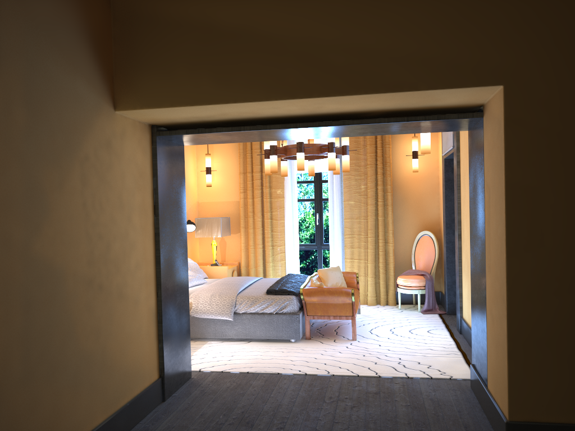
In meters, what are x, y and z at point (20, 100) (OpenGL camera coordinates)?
(-1.33, 0.62, -2.47)

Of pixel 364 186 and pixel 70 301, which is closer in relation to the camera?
pixel 70 301

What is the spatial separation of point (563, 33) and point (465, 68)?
57 centimetres

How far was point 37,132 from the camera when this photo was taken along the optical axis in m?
2.59

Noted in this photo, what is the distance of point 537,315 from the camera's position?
2.95 metres

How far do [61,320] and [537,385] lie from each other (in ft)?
9.11

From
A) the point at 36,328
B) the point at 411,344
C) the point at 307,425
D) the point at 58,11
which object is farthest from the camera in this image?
the point at 411,344

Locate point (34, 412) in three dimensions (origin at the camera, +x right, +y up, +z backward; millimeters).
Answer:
(-1282, -945, -2523)

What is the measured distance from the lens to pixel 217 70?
10.6 feet

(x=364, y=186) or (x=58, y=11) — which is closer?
(x=58, y=11)

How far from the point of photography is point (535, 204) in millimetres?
2928

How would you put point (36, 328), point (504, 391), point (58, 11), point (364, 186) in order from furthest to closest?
point (364, 186) → point (504, 391) → point (58, 11) → point (36, 328)

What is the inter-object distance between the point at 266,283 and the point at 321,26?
3935 millimetres

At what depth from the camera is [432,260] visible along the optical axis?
7391mm

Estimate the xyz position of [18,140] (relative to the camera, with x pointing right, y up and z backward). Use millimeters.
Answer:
(-1325, 423, -2451)

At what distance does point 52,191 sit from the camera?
106 inches

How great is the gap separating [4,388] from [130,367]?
1.23m

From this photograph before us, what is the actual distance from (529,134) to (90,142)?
264 cm

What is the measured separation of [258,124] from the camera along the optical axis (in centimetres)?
400

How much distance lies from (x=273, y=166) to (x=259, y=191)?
2.17 m

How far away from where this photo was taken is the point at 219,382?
4.39 meters

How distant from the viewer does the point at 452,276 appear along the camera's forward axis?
687cm

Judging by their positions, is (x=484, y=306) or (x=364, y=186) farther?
(x=364, y=186)
